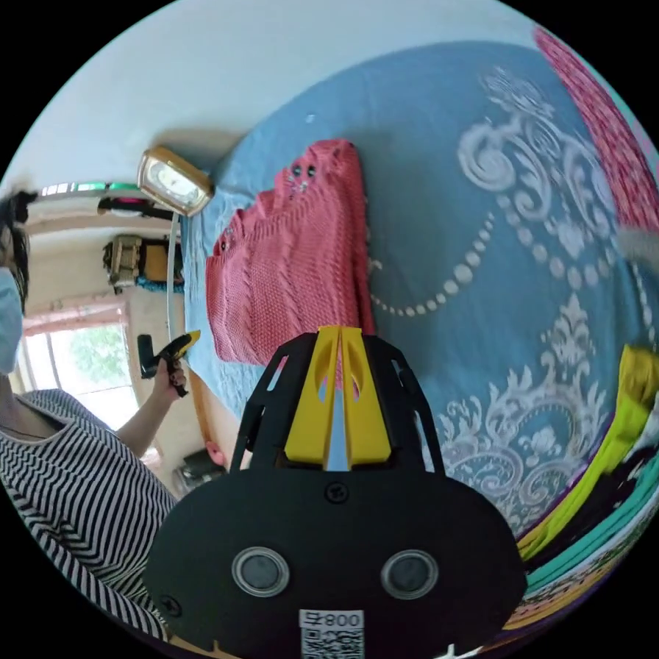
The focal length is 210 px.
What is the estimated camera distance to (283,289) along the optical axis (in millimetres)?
352

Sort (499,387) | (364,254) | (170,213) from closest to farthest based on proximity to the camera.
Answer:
(499,387) < (364,254) < (170,213)

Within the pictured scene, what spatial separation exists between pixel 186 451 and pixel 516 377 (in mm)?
5215

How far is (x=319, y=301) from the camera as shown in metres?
0.306

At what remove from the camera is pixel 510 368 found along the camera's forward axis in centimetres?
18.8

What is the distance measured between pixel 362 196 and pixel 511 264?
23.7 centimetres

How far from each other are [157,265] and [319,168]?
9.277 ft

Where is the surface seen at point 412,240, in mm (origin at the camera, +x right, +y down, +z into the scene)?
(115, -127, 260)

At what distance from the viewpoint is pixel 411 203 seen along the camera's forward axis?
0.822 ft

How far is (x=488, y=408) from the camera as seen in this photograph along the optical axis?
0.207 meters

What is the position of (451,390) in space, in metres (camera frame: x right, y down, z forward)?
(0.165, 0.082, 0.243)

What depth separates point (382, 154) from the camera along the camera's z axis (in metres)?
0.260

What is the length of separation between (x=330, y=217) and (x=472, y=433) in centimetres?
37.3

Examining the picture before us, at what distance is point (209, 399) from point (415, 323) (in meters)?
3.946

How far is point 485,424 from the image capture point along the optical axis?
21.0 centimetres

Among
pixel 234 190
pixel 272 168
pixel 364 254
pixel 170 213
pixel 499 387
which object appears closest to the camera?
pixel 499 387

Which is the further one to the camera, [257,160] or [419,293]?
[257,160]

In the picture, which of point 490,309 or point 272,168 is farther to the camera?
point 272,168

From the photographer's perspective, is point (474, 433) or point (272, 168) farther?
point (272, 168)

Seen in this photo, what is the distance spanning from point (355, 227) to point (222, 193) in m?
0.712

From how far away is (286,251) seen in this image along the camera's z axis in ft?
1.128

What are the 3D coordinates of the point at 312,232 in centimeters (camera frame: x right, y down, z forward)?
(-2.7, -15.4, 30.5)

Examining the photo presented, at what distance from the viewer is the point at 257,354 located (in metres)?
0.428
